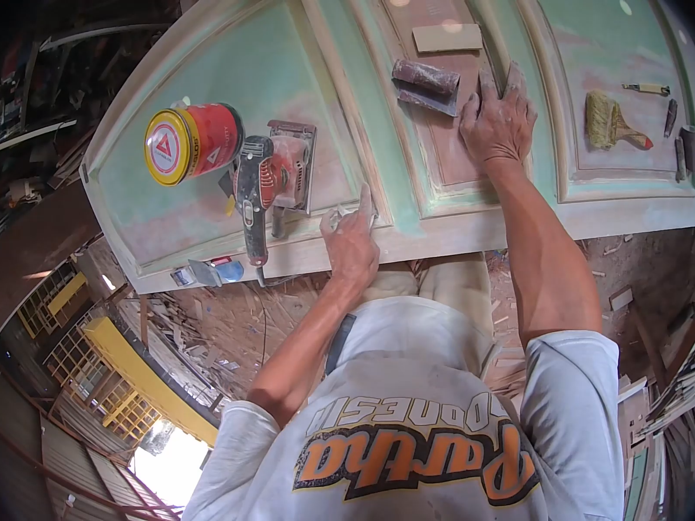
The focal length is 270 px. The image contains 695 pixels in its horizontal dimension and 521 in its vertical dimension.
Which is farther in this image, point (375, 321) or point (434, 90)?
point (375, 321)

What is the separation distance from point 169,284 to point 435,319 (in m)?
0.936

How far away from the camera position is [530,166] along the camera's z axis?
358 millimetres

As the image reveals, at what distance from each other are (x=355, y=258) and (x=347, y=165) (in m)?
0.182

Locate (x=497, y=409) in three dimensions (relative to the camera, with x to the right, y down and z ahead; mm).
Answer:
(154, 151, 210)

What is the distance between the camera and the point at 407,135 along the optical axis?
15.81 inches

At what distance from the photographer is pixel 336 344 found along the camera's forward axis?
513mm

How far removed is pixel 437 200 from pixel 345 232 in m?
0.185

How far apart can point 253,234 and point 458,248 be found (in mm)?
381

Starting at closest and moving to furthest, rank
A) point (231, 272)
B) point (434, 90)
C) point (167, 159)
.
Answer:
point (434, 90) → point (167, 159) → point (231, 272)

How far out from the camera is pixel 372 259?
44.6 centimetres

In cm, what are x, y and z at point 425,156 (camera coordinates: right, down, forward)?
(13.8, -18.5, 43.6)

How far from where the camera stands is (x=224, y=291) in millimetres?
2063

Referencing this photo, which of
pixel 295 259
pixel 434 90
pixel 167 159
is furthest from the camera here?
pixel 295 259

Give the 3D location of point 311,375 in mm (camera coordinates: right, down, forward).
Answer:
(-60, 188, 409)

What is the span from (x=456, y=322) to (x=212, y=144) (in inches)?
23.33

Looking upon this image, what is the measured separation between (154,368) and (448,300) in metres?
2.707

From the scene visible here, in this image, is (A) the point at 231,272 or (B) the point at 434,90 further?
(A) the point at 231,272

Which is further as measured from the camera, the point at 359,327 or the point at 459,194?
the point at 359,327

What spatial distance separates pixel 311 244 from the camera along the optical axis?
0.590m

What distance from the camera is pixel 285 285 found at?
1780mm

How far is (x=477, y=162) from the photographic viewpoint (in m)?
0.387

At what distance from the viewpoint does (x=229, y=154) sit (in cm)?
48.4
